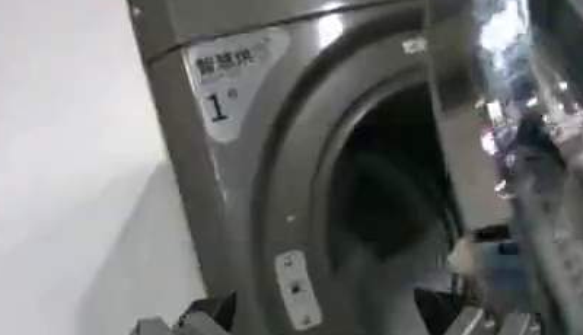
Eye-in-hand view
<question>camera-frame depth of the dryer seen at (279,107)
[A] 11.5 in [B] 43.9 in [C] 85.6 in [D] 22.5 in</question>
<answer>D</answer>
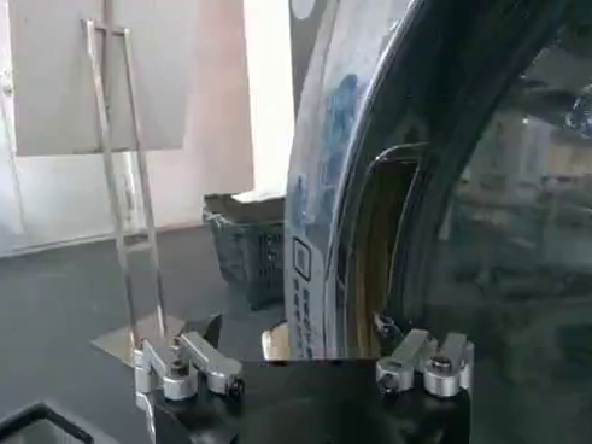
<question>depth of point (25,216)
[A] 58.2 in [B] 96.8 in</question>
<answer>B</answer>
